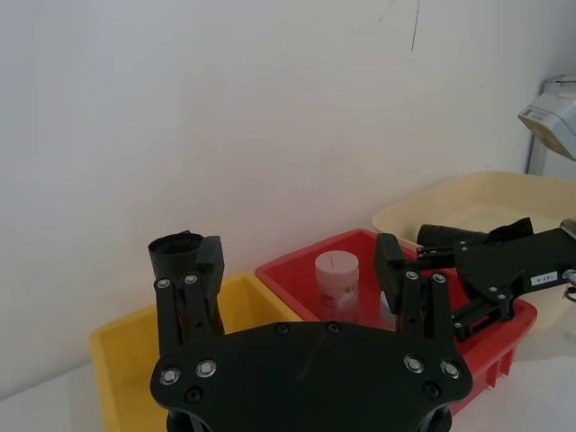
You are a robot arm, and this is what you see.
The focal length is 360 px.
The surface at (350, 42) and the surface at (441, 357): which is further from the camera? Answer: surface at (350, 42)
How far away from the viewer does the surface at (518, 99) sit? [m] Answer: 0.760
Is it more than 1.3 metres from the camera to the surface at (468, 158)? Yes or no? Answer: No
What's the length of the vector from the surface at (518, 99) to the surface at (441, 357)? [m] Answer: 0.850
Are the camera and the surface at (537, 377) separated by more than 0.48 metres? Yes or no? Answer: No
